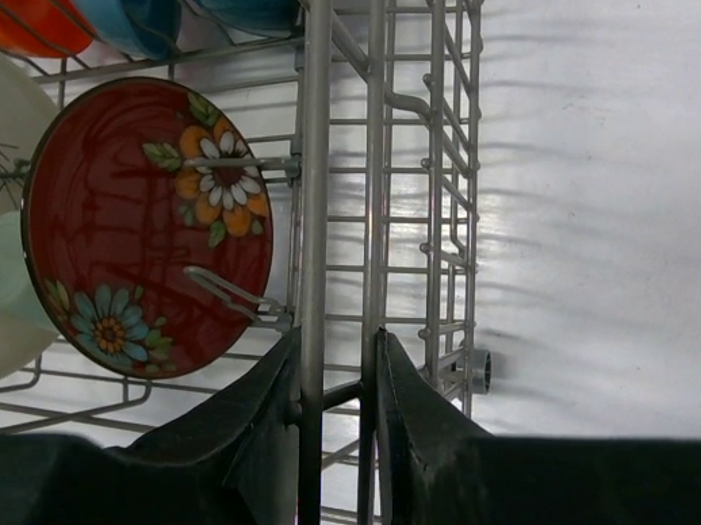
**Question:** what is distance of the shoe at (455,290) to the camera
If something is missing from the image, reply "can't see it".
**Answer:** can't see it

